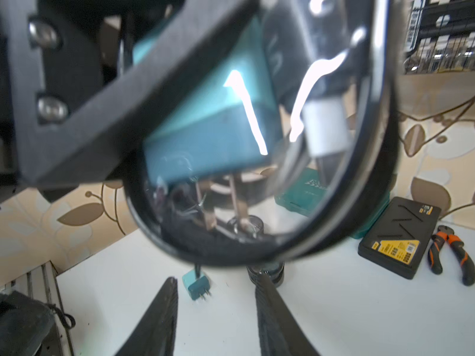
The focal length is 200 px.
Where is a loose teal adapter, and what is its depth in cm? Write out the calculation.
Position in the image: (197, 285)
Edges: (186, 289), (207, 278)
Size in pixels = sqrt((207 - 186)**2 + (289 - 278)**2) = 24 px
Physical size ~ 4.5 cm
Distance from the camera = focal length * physical size / size in pixels = 200 * 4.5 / 24 = 37.5 cm
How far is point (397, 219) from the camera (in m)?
0.465
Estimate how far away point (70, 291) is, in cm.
45.7
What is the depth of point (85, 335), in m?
0.365
